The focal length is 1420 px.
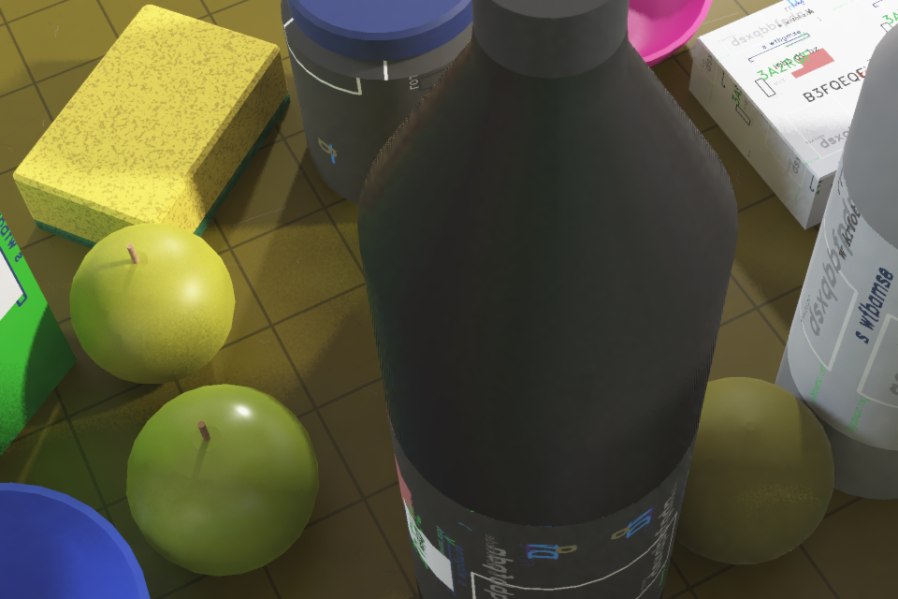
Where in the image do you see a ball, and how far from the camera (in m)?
(754,474), 0.476 m

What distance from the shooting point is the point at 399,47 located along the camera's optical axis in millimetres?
535

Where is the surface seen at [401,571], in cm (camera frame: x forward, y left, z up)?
(53.0, 1.8, -10.1)

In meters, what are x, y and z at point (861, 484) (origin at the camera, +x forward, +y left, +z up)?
(0.529, -0.154, -0.069)

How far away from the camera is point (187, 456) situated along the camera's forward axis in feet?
1.605

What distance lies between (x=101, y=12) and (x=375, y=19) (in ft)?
0.720

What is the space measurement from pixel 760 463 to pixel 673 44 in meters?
0.228

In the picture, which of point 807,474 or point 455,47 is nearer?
point 807,474

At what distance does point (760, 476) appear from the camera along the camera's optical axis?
476mm

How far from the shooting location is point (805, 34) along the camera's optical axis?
62.0 centimetres

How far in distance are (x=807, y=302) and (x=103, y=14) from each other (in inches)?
15.17

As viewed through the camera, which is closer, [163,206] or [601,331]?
[601,331]

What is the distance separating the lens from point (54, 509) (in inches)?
19.93

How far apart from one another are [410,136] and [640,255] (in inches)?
2.23

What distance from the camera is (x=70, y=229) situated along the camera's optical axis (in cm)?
61.1

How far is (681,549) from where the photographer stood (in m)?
0.529

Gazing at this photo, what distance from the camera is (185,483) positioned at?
48.6 cm

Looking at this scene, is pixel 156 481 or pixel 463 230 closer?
pixel 463 230
